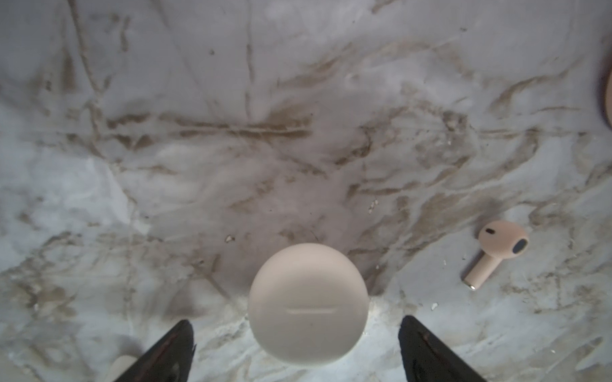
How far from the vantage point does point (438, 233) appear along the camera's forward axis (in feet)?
0.35

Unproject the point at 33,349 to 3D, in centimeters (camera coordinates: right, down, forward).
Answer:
(-12.8, 6.9, 9.5)

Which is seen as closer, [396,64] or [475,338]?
[396,64]

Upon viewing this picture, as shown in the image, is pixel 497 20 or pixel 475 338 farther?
pixel 475 338

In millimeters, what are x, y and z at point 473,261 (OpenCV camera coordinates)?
(80, 32, 111)

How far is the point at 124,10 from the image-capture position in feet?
0.27

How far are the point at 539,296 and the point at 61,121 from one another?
0.23 m

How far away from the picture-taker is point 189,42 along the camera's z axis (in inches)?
3.33

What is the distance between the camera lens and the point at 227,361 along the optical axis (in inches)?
4.18

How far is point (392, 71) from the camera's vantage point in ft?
0.31

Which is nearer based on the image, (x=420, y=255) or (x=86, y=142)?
(x=86, y=142)

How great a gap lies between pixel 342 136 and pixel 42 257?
0.14 m

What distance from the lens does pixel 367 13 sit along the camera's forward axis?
9.0cm

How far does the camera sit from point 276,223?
0.322 feet

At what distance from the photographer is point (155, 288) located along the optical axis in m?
0.10

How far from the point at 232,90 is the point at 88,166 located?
0.06m

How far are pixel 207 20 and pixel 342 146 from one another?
6.6cm

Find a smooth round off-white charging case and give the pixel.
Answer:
[307, 303]
